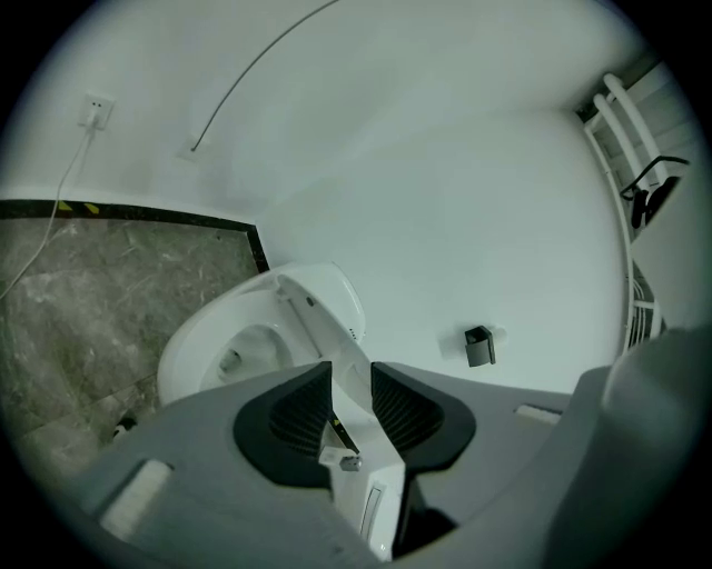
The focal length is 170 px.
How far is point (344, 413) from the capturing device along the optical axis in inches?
39.39

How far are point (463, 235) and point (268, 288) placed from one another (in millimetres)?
864

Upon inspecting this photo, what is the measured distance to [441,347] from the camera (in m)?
0.808

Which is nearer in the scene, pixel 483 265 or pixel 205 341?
pixel 205 341

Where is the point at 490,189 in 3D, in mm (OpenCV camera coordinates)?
(687, -474, 652)

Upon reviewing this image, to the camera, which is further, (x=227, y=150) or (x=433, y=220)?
(x=433, y=220)

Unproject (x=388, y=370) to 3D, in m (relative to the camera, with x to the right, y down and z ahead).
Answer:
(0.019, 0.050, 0.087)

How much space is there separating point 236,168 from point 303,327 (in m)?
0.679

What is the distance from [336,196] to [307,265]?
522 mm

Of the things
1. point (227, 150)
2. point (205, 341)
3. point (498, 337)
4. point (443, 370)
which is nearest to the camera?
point (205, 341)

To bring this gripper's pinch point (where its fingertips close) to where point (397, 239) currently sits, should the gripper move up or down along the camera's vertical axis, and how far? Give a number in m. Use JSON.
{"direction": "up", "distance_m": 0.266}

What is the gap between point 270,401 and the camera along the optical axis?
58mm

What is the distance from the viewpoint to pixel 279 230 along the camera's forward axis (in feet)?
3.120

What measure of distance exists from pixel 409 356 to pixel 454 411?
3.035 feet

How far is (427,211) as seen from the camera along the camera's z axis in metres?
0.751

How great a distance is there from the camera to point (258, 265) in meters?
1.016

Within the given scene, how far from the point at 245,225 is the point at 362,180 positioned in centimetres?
76.3

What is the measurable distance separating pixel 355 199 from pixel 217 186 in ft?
2.152

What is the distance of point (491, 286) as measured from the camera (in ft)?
2.344

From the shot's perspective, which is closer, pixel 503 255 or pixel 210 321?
pixel 210 321

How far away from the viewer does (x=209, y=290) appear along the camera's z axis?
65.8 centimetres

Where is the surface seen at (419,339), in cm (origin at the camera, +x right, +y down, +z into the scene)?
(34.3, 30.4, 83.0)

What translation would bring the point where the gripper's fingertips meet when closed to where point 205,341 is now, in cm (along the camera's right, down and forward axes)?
(-30.5, 6.5, 14.7)

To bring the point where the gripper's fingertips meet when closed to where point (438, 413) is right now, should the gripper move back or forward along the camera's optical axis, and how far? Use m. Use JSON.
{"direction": "back", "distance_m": 0.062}

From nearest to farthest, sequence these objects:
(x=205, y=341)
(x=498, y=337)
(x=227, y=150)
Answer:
(x=205, y=341)
(x=227, y=150)
(x=498, y=337)

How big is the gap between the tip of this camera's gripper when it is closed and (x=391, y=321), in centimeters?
78.4

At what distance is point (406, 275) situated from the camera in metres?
0.813
